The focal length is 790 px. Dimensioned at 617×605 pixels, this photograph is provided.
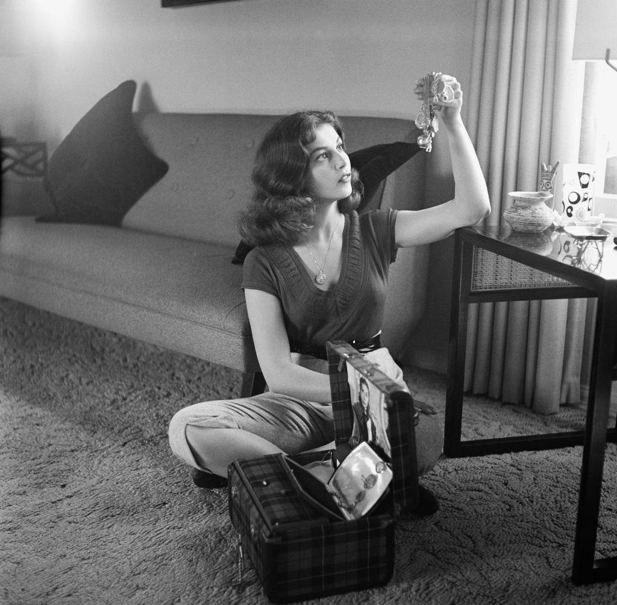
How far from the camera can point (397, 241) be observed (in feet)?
6.75

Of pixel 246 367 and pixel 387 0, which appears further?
pixel 387 0

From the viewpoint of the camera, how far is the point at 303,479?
5.41 feet

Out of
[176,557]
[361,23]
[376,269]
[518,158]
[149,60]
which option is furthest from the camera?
[149,60]

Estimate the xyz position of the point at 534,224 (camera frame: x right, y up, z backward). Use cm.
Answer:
(58, 20, -202)

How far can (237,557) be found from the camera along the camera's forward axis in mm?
1684

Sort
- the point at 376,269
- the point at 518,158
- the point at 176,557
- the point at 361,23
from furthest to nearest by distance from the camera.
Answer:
1. the point at 361,23
2. the point at 518,158
3. the point at 376,269
4. the point at 176,557

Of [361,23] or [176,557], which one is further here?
[361,23]

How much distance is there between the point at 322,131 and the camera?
1924 mm

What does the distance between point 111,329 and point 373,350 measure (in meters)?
1.08

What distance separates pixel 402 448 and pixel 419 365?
5.06ft

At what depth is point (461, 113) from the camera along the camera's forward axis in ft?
8.70

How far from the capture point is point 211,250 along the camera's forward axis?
2.90m

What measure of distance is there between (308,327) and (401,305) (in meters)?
0.74

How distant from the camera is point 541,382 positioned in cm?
255

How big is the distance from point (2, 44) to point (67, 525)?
3449mm

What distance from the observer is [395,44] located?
112 inches

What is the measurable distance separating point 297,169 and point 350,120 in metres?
1.00

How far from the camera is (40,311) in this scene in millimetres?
3654

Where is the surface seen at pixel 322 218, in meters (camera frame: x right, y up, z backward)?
(0.03, 0.21, -1.98)

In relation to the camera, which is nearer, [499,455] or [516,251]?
[516,251]

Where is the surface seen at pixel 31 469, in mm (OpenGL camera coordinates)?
(-742, -447, -2113)

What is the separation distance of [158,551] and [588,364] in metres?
1.60
